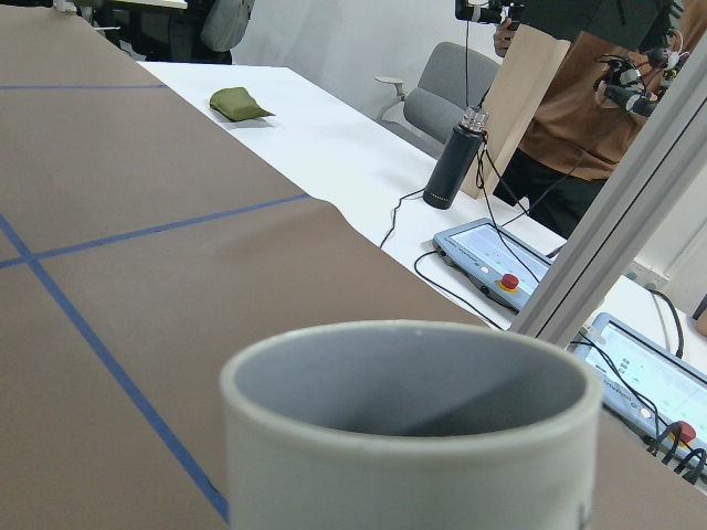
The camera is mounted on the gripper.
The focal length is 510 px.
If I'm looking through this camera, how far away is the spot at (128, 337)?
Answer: Roughly 47.2 centimetres.
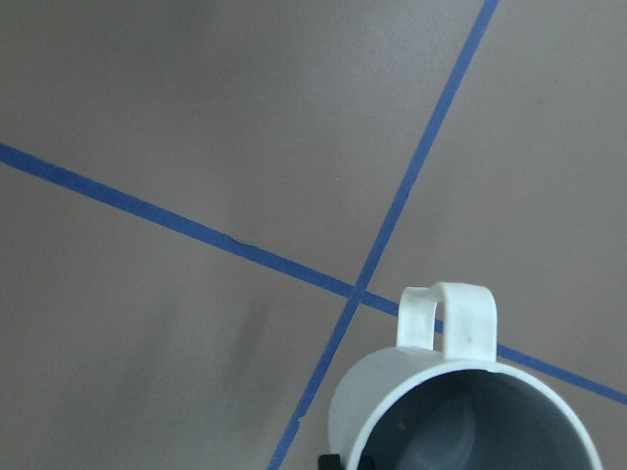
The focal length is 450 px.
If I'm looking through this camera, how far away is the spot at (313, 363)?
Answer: Roughly 33.1 centimetres.
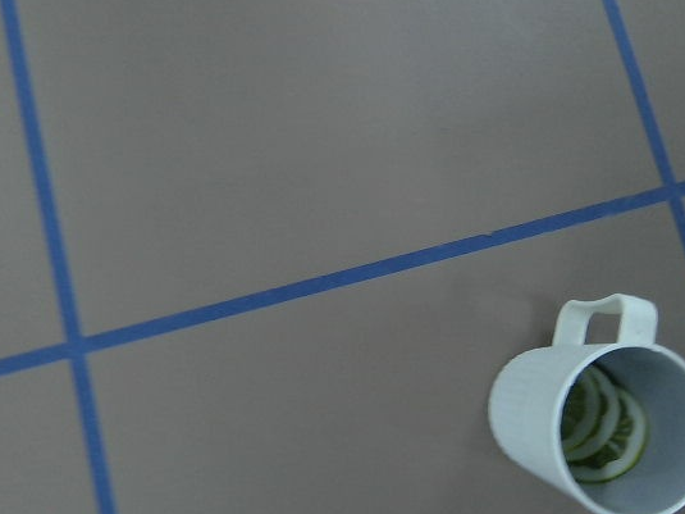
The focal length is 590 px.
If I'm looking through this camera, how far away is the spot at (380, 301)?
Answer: Roughly 38.4 centimetres.
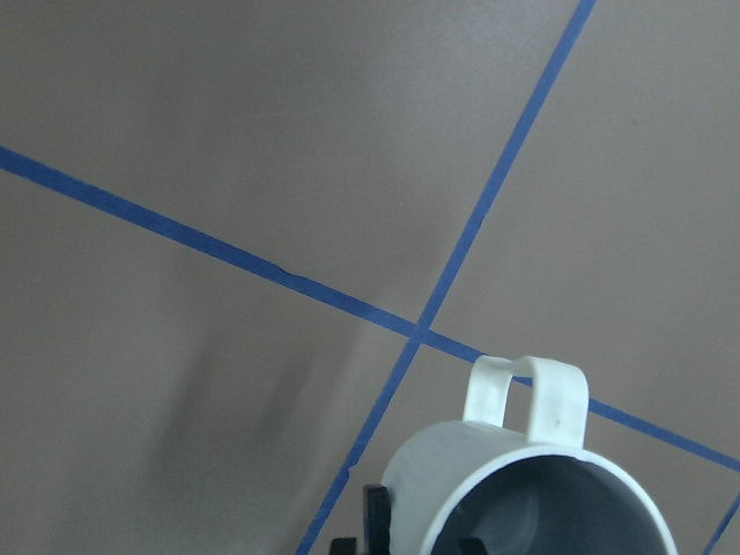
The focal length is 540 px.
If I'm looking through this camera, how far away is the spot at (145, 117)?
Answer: Roughly 26.7 centimetres.
